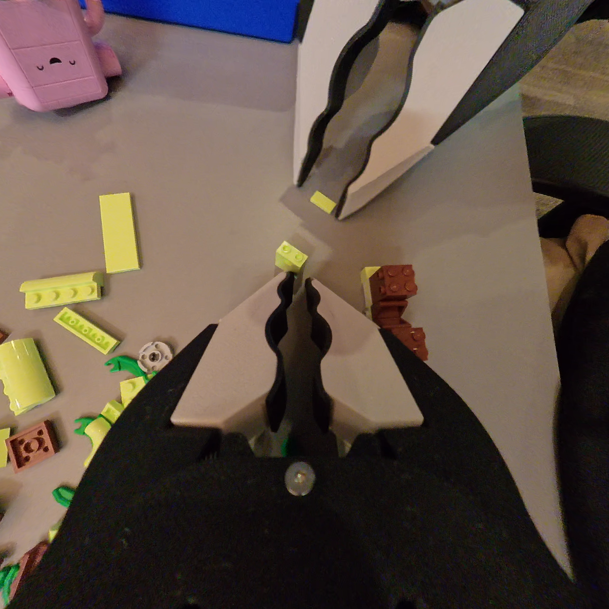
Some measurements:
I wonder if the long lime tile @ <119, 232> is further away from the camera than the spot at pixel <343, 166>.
No
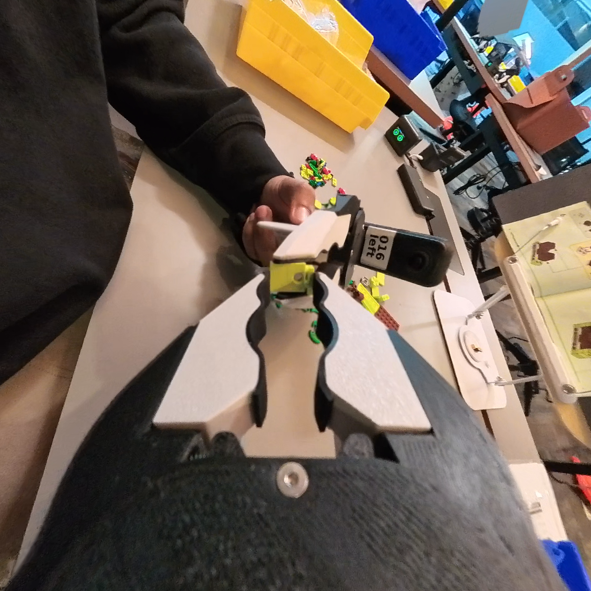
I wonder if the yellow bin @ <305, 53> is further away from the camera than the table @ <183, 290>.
Yes
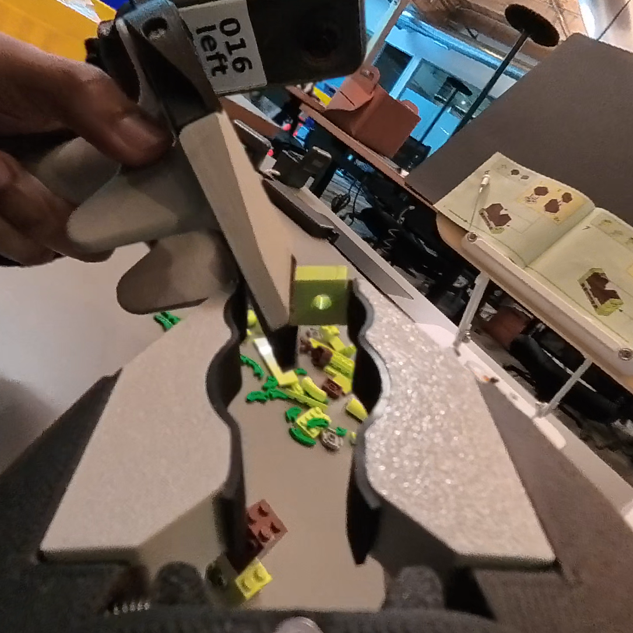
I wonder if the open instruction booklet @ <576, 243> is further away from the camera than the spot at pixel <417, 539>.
Yes
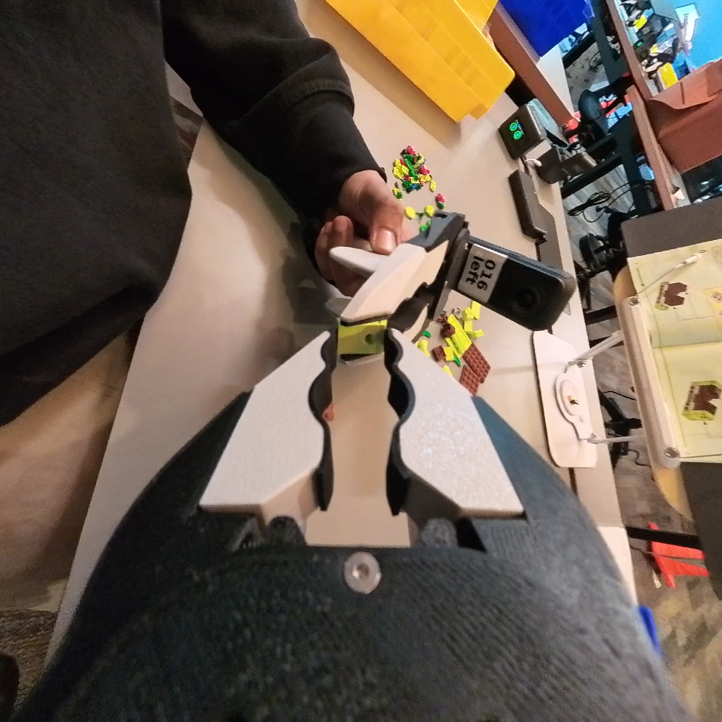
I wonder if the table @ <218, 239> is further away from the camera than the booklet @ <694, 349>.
No
